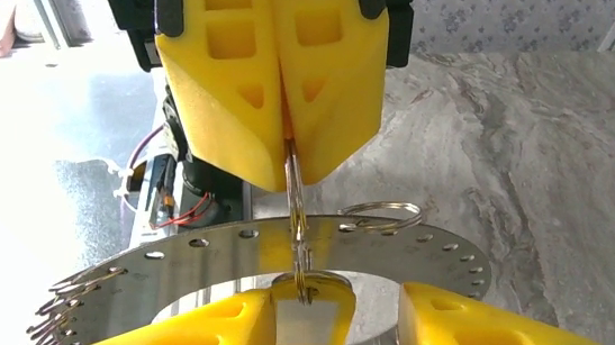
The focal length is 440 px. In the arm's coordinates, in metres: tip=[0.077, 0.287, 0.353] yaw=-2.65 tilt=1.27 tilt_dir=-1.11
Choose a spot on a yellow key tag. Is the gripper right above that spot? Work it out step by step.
Yellow key tag: at (313, 330)
Going straight down, the gripper lands at: (333, 331)
Error right in the image ≈ -0.004 m
Error up in the image ≈ 0.003 m
Image right, in the arm's axes = (cos(yaw), sin(yaw)) = (cos(-2.65), sin(-2.65)) = (-0.882, -0.472)
Image up, in the arm's axes = (-sin(yaw), cos(yaw)) = (0.472, -0.882)
Move = error right × image right + error up × image up = -0.004 × (-0.882, -0.472) + 0.003 × (0.472, -0.882) = (0.005, -0.001) m
Target = tip + move = (0.077, 0.287) + (0.005, -0.001) = (0.082, 0.286) m
Distance to move = √(0.005² + (-0.001)²) = 0.005 m
Lined up (within 0.02 m)? 0.005 < 0.02, so yes
